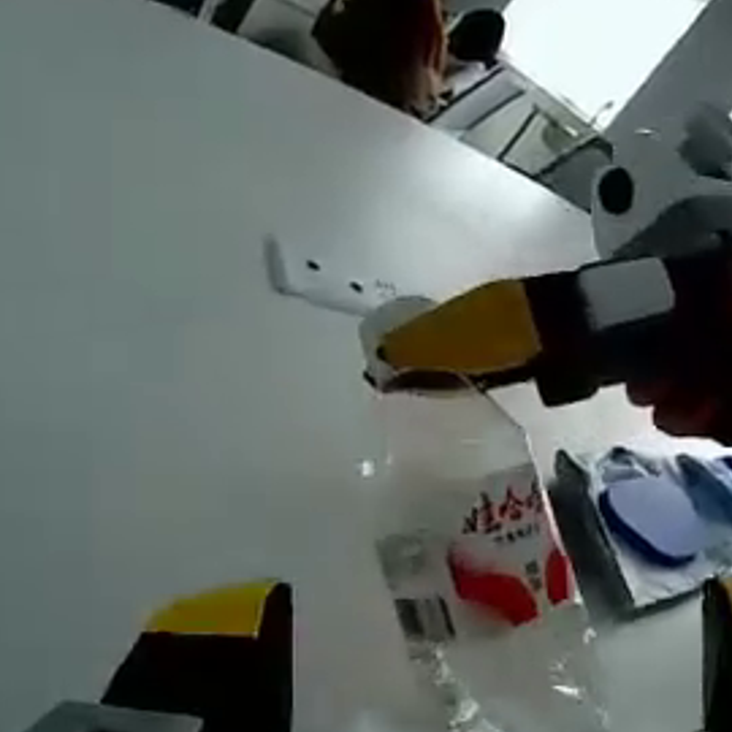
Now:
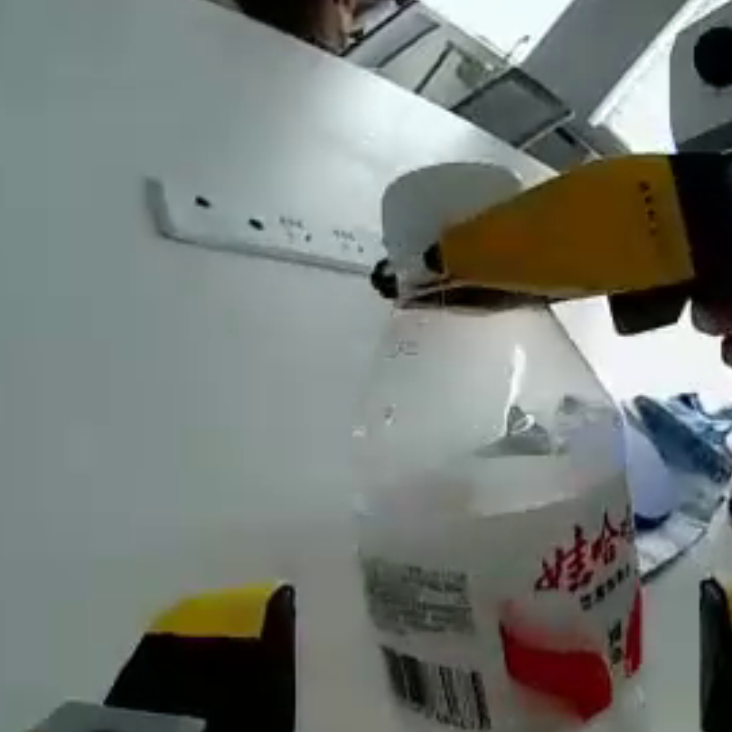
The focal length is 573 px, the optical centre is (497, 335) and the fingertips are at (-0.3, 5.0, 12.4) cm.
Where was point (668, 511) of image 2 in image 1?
[693, 552]
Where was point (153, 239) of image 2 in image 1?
[267, 295]
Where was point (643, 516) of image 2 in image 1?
[665, 553]
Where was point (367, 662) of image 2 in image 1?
[386, 616]
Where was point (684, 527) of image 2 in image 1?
[706, 568]
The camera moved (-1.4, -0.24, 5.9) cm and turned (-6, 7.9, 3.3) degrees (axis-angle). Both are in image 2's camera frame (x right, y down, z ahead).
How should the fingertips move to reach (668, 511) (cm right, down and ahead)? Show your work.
Same point in image 1: (693, 552)
Lens distortion: too large to triangulate
Depth by eye ≈ 33.4 cm
Right of the camera ≈ 10.6 cm
Down from the camera ≈ 11.0 cm
Offset = (right, down, depth) − fingertips = (10.6, 11.0, 33.4) − (-0.3, 5.0, 12.4) = (10.9, 6.0, 21.0) cm
Between the fingers? no
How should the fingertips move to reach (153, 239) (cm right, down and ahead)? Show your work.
Same point in image 1: (267, 295)
Lens distortion: too large to triangulate
Depth by eye ≈ 23.1 cm
Right of the camera ≈ -16.2 cm
Down from the camera ≈ -4.5 cm
Offset = (right, down, depth) − fingertips = (-16.2, -4.5, 23.1) − (-0.3, 5.0, 12.4) = (-15.9, -9.5, 10.7) cm
Between the fingers? no
